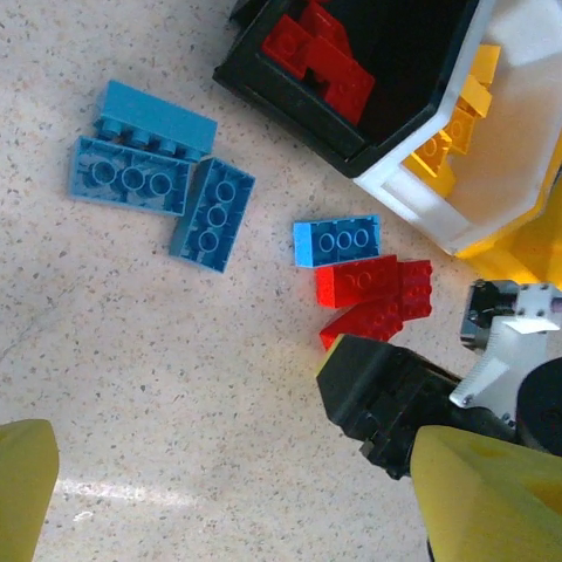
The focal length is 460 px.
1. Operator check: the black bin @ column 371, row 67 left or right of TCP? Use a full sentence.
Horizontally, the black bin @ column 371, row 67 is offset from the gripper to the right.
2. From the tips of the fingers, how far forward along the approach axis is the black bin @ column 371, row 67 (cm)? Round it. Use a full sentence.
The forward distance from the fingertips along the approach axis to the black bin @ column 371, row 67 is 30 cm.
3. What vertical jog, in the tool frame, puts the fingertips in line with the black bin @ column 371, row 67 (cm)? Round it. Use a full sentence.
To bring the jaws onto the black bin @ column 371, row 67 vertically in the wrist view, the gripper should travel 6 cm up.
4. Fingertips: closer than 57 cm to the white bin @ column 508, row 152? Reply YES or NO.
YES
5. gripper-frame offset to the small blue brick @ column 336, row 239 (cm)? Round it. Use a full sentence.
Measured from the fingertips in gripper coordinates, the small blue brick @ column 336, row 239 lies 7 cm to the right, 5 cm down and 23 cm forward.
